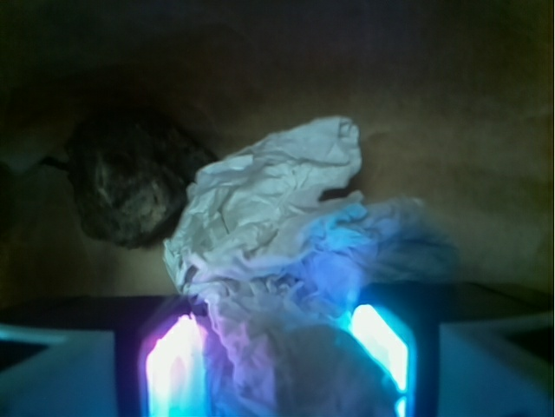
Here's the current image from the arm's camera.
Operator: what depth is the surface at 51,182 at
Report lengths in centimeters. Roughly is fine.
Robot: Approximately 8 cm.
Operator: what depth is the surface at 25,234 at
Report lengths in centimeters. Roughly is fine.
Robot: Approximately 8 cm.
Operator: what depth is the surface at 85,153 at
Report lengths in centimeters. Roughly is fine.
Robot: Approximately 6 cm.
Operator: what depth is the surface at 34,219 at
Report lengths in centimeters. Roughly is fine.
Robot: Approximately 8 cm.
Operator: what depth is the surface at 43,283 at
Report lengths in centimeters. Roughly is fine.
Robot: Approximately 8 cm.
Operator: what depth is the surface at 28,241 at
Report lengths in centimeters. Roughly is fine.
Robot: Approximately 8 cm.
